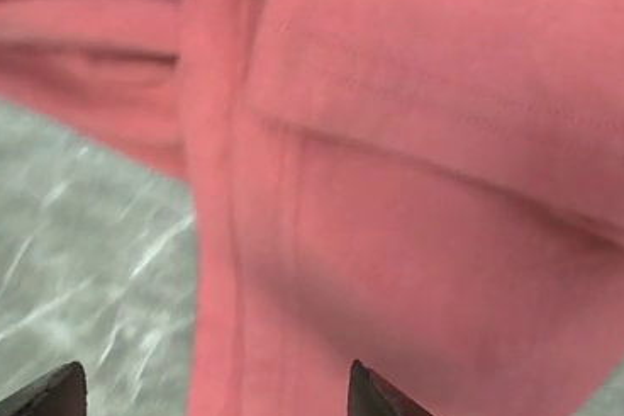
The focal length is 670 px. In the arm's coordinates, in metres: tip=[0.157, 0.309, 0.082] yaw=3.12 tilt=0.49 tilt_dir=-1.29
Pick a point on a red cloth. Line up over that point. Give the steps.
Red cloth: at (463, 129)
Spot straight below the gripper: (253, 283)
Gap right in the image ≈ 0.054 m
Gap up in the image ≈ 0.049 m
Image right, in the arm's axes = (cos(yaw), sin(yaw)) = (cos(3.12), sin(3.12)) = (-1.000, 0.022)
Image up, in the arm's axes = (-sin(yaw), cos(yaw)) = (-0.022, -1.000)
Move = gap right * image right + gap up * image up = 0.054 * (-1.000, 0.022) + 0.049 * (-0.022, -1.000) = (-0.055, -0.048) m
New position = tip + move = (0.157, 0.309) + (-0.055, -0.048) = (0.102, 0.261) m
Distance to move = sqrt((-0.055)^2 + (-0.048)^2) = 0.073 m
Lined up before moving (within 0.02 m)? 0.073 >= 0.02, so no
